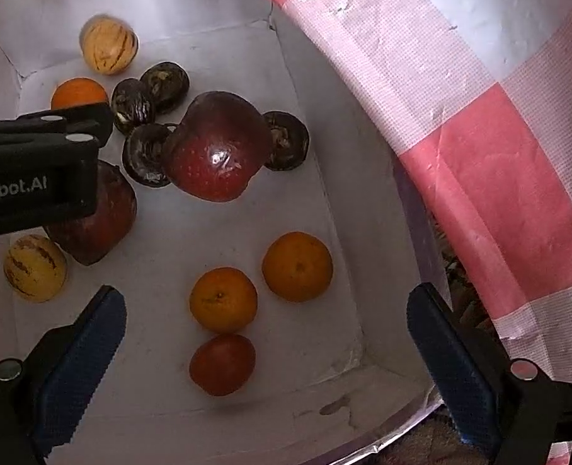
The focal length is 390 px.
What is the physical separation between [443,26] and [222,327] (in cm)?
19.3

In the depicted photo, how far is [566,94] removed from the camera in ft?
0.226

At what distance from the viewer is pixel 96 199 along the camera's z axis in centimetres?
8.5

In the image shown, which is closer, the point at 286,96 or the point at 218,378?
the point at 218,378

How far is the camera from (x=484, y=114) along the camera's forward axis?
85 millimetres

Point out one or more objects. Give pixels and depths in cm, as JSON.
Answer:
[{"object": "small red tomato", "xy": [222, 364], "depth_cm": 21.5}]

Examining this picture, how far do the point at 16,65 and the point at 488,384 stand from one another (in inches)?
14.48

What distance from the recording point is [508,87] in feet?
0.260

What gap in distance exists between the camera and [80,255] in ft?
0.702

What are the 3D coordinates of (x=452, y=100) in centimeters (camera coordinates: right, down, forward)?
(4.3, -3.3, 8.9)

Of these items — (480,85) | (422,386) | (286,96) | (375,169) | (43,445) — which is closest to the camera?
(43,445)

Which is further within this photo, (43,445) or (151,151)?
(151,151)

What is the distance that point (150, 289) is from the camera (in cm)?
23.9

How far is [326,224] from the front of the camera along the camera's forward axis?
25.8cm

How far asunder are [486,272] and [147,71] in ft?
0.850

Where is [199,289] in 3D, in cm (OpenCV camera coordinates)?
(-5.1, 3.4, 22.6)

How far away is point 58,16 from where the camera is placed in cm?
22.8

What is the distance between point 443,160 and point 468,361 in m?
0.051
